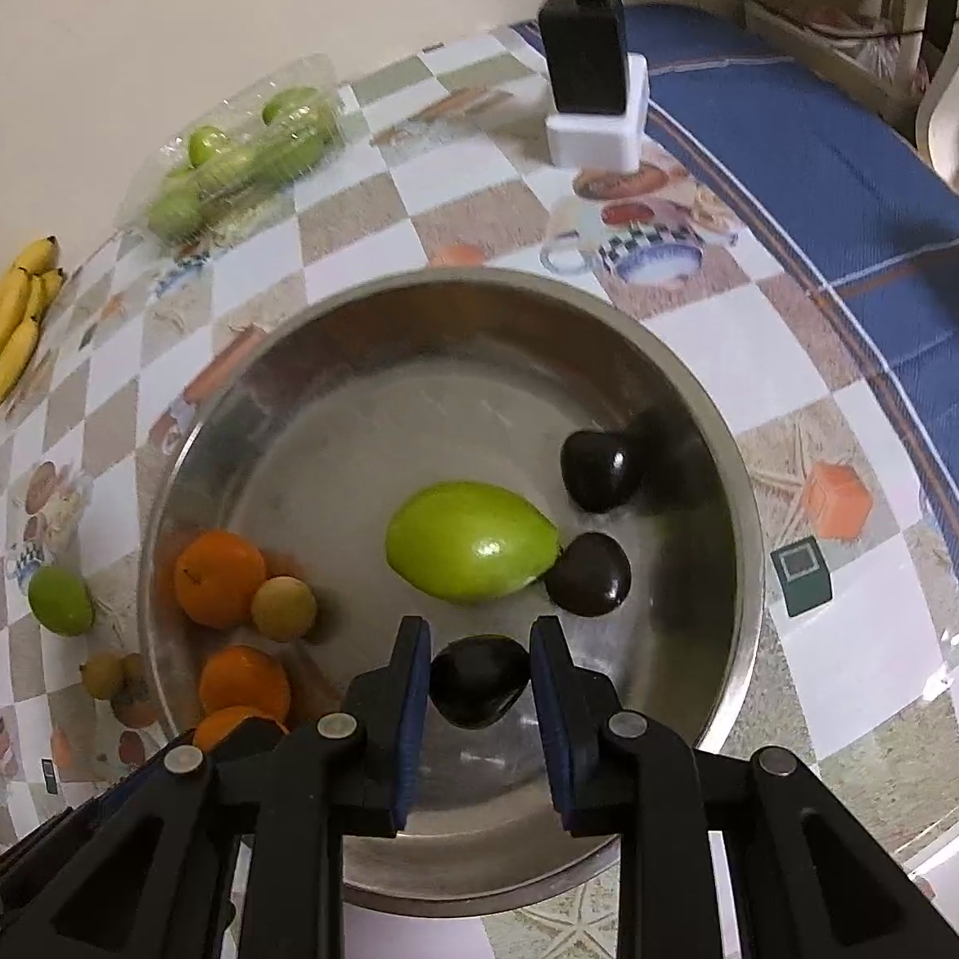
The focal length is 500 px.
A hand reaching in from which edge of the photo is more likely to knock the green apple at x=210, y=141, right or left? left
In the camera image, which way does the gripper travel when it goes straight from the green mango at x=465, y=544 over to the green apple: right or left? left
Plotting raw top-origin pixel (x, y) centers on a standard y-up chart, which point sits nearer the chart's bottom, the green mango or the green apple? the green apple
